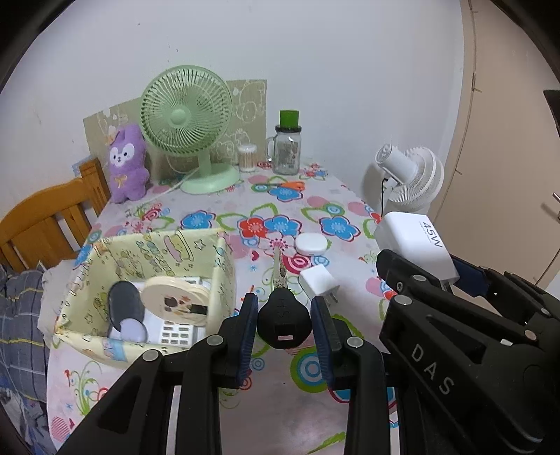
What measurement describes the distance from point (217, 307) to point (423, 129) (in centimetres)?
114.9

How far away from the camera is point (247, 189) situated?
1.739 ft

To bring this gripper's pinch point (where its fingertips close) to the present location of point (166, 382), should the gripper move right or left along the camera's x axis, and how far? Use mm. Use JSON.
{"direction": "left", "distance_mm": 42}

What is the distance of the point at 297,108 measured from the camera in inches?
23.72

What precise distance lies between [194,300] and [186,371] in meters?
0.15

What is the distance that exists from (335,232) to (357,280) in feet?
0.39

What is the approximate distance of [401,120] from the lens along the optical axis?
0.72m

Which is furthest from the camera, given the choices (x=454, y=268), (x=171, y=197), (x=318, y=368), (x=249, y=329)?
(x=171, y=197)

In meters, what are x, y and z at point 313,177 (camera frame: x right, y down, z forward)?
(0.089, -0.191, 0.591)

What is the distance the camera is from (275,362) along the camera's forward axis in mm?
223

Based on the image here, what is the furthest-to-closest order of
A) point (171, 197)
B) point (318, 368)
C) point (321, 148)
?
point (321, 148) → point (171, 197) → point (318, 368)

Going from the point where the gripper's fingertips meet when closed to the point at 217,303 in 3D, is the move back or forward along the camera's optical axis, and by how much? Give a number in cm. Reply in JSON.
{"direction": "forward", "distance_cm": 4.6}

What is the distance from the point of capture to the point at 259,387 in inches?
7.81

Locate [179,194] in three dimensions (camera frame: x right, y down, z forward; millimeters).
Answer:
(-275, -135, 518)

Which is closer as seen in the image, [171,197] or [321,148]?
[171,197]

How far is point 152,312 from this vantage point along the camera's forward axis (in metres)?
0.20

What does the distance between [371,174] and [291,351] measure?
0.87 meters

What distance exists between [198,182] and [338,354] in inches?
21.56

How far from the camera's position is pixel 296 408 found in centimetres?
18.1

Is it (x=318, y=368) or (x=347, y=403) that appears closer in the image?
(x=347, y=403)

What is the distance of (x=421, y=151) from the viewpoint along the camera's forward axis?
66.6 cm

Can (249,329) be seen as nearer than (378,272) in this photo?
Yes

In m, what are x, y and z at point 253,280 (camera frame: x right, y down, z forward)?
(-0.042, 0.053, 0.313)

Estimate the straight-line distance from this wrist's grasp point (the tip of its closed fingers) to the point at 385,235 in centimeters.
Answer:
8.1

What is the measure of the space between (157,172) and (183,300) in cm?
57.1

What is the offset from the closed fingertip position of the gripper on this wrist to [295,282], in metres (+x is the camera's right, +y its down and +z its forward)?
(0.020, 0.021, 0.183)

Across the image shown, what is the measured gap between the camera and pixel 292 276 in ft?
1.06
